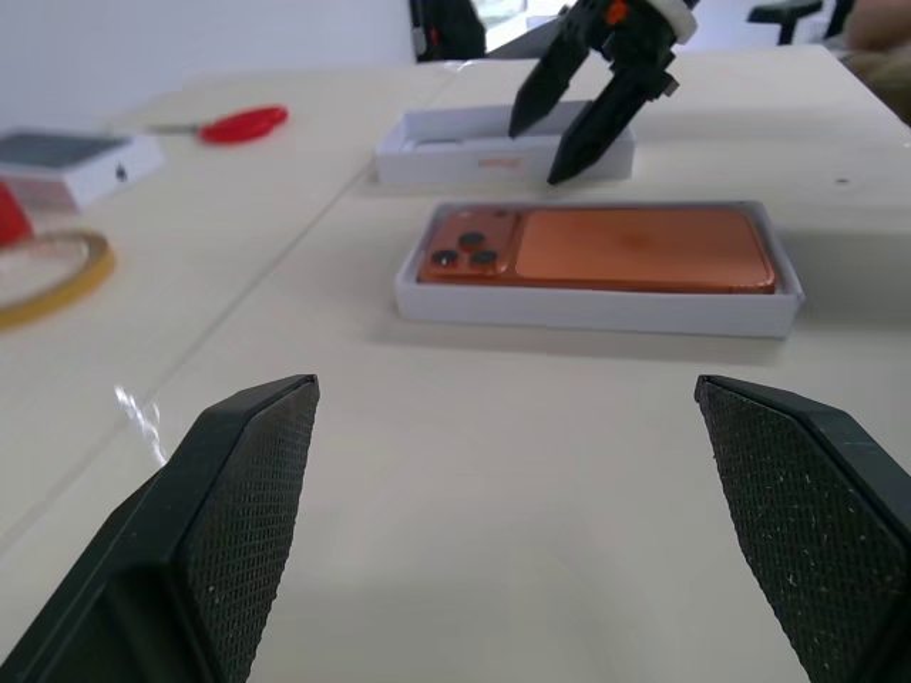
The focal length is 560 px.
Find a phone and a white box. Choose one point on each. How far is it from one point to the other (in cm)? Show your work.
Phone: at (675, 249), depth ≈ 26.3 cm
White box: at (584, 309), depth ≈ 25.1 cm
Gap across the image ≈ 5.4 cm
Depth gap = 26.3 - 25.1 = 1.2 cm
Distance = √(gap across the image² + depth gap²) = √(5.4² + 1.2²) = 5.5 cm
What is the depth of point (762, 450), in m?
0.082
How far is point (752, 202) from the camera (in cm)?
28.9
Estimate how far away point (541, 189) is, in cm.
37.6
